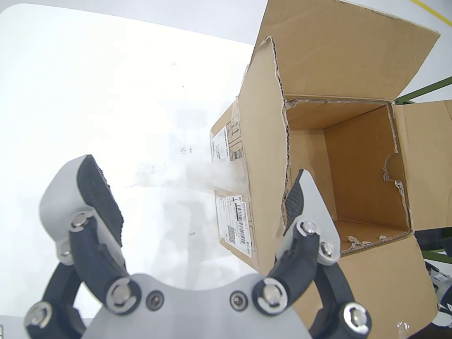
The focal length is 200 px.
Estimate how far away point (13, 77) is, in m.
0.35
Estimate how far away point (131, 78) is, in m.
0.40
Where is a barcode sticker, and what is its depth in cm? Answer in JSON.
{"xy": [233, 218], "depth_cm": 29.4}
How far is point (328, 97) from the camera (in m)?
0.30
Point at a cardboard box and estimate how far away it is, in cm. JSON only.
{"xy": [330, 66], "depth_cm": 25.8}
